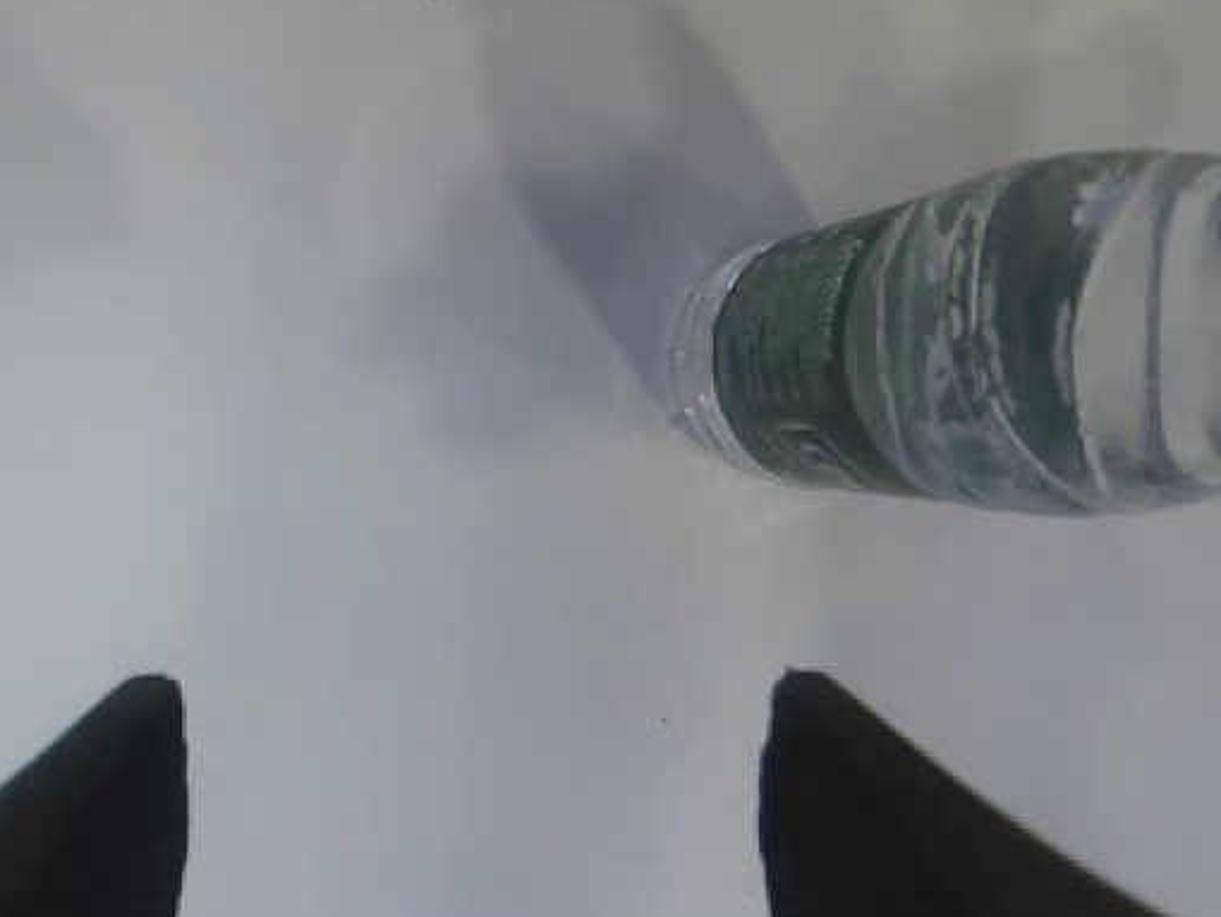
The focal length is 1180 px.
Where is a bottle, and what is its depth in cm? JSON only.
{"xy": [980, 331], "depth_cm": 17.6}
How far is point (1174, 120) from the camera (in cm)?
30.7
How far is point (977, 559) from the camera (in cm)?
29.8
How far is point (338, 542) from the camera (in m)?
0.263
